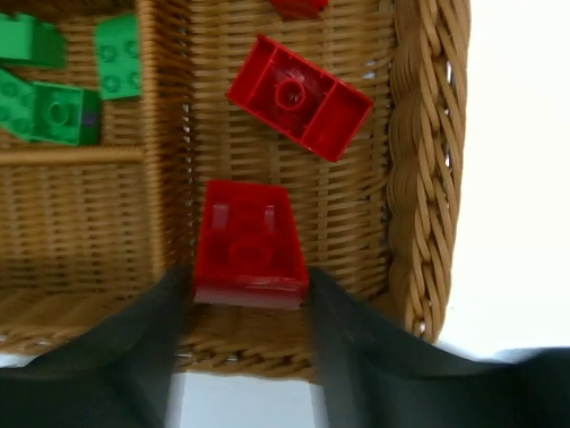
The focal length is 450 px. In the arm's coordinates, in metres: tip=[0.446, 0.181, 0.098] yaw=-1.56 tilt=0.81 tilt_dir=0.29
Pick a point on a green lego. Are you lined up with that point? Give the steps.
Green lego: at (115, 34)
Where the gripper would land if it went straight down: (245, 275)
Error right in the picture ≈ -0.093 m
Error up in the picture ≈ 0.106 m
Picture right, in the arm's axes = (cos(yaw), sin(yaw)) = (cos(-1.56), sin(-1.56)) = (0.011, -1.000)
Picture up, in the arm's axes = (-sin(yaw), cos(yaw)) = (1.000, 0.011)
Move = error right × picture right + error up × picture up = -0.093 × (0.011, -1.000) + 0.106 × (1.000, 0.011) = (0.105, 0.094) m
Target = tip + move = (0.446, 0.181) + (0.105, 0.094) = (0.551, 0.275) m
Distance to move = √(0.105² + 0.094²) = 0.141 m
Lined up (within 0.02 m)? 0.141 ≥ 0.02, so no
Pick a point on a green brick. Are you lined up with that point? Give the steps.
Green brick: at (66, 119)
Where the gripper would land if it went straight down: (245, 275)
Error right in the picture ≈ -0.131 m
Error up in the picture ≈ 0.064 m
Picture right, in the arm's axes = (cos(yaw), sin(yaw)) = (cos(-1.56), sin(-1.56)) = (0.011, -1.000)
Picture up, in the arm's axes = (-sin(yaw), cos(yaw)) = (1.000, 0.011)
Move = error right × picture right + error up × picture up = -0.131 × (0.011, -1.000) + 0.064 × (1.000, 0.011) = (0.063, 0.132) m
Target = tip + move = (0.446, 0.181) + (0.063, 0.132) = (0.509, 0.313) m
Distance to move = √(0.063² + 0.132²) = 0.146 m
Lined up (within 0.02 m)? 0.146 ≥ 0.02, so no
